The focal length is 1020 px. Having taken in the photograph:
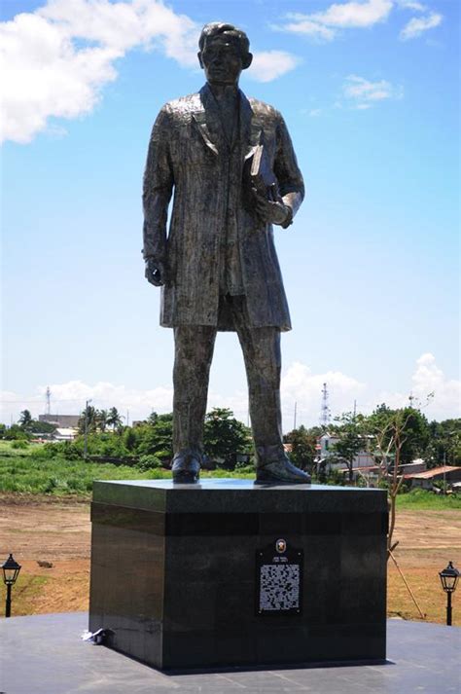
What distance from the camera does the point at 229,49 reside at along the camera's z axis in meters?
7.55

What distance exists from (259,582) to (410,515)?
108 ft

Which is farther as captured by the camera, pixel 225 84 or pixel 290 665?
pixel 225 84

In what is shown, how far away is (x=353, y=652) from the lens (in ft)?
22.1

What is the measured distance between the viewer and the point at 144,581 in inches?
261

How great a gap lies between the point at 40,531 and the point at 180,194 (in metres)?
23.4

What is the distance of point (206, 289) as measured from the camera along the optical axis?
7402 mm

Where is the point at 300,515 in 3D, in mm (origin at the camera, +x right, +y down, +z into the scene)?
(458, 1108, 6695)

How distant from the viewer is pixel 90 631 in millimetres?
7488

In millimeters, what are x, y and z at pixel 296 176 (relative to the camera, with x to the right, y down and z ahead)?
(509, -1321, 7891)

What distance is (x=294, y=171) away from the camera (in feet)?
25.8

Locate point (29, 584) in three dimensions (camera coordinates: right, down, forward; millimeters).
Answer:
(-3784, 4471, 19156)

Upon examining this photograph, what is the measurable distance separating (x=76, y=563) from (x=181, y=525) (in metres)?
17.0

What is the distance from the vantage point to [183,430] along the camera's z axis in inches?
294

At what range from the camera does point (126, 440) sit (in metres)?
68.3

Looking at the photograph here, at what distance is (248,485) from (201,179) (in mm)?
2233

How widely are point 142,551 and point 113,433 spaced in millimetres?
73525

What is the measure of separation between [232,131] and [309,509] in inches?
111

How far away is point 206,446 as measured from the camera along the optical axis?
49.1m
